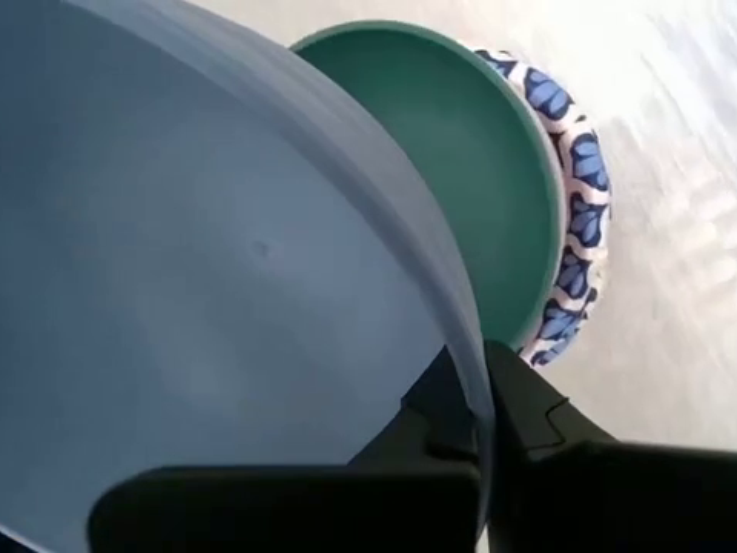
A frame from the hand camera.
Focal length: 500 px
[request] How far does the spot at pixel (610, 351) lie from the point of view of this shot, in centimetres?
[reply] 29.0
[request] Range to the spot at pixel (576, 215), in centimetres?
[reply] 23.7
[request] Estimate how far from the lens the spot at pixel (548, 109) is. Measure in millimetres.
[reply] 235
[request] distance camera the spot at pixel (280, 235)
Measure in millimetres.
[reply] 144
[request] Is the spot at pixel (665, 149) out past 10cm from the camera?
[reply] Yes.
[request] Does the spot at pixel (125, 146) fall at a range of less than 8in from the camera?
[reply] Yes.
